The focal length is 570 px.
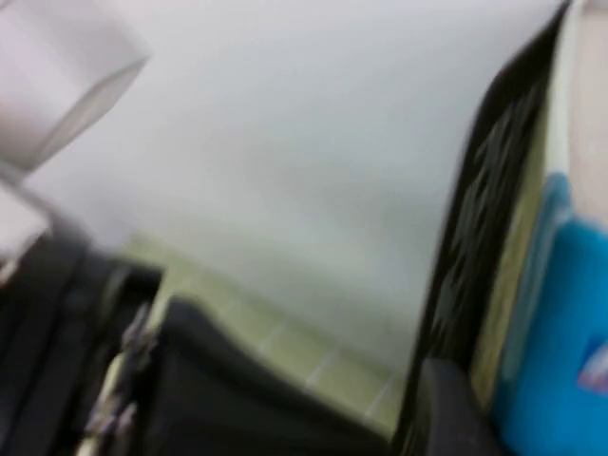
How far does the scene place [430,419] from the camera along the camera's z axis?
9.2 cm

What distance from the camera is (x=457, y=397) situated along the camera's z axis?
0.310ft

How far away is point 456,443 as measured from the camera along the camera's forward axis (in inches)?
3.25

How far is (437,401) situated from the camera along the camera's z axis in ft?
0.308
